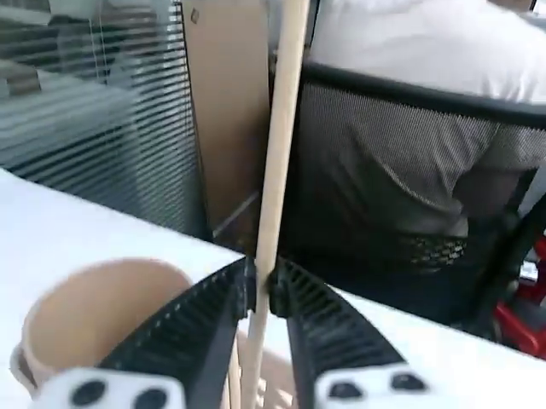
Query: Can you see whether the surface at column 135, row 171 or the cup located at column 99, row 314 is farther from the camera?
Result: Farther: the surface at column 135, row 171
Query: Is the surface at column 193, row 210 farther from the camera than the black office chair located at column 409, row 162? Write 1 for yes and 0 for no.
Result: 1
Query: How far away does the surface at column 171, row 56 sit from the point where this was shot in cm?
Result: It's roughly 99.5 cm from the lens.
